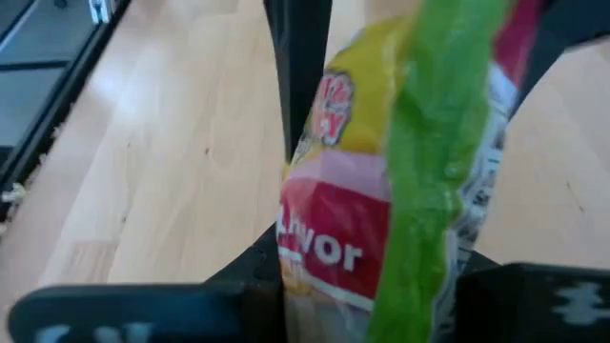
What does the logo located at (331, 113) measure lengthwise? 1.6 cm
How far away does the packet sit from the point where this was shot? 5.8 cm
